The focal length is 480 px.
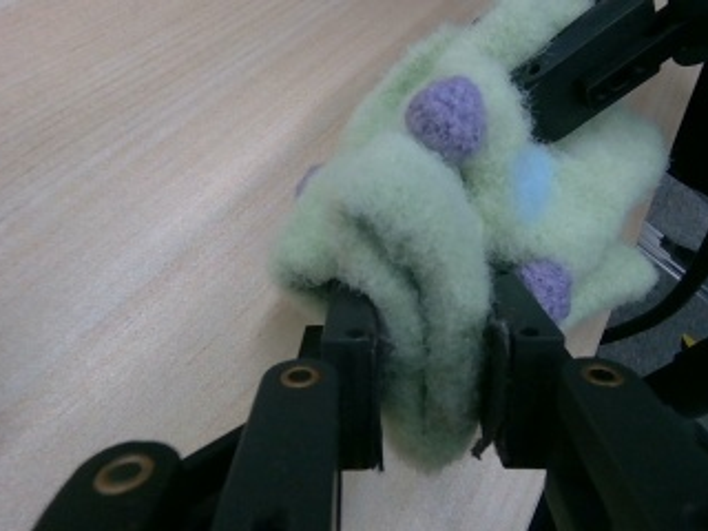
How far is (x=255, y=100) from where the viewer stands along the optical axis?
0.474 feet

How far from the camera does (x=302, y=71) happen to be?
15.4cm

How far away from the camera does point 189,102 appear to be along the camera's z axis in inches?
5.41

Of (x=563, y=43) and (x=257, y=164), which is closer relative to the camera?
(x=563, y=43)

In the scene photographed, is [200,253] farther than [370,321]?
Yes

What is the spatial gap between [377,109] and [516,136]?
0.029 metres

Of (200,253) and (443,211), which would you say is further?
(200,253)

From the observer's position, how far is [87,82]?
0.130 metres

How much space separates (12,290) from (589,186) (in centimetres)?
12.4

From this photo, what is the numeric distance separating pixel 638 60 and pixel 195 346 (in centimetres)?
11.2

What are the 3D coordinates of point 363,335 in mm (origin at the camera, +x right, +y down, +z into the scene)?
(2, 10, 72)

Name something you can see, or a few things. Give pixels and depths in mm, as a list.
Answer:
- sock [434, 222]: 75 mm

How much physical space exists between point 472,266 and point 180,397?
0.230ft

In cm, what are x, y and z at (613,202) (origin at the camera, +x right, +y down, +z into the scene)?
(5.4, -1.3, 9.7)

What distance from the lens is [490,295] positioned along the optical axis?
8.0 cm

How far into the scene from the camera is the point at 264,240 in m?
0.127

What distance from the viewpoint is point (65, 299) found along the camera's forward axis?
108mm

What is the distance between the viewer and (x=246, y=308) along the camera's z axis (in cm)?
11.9
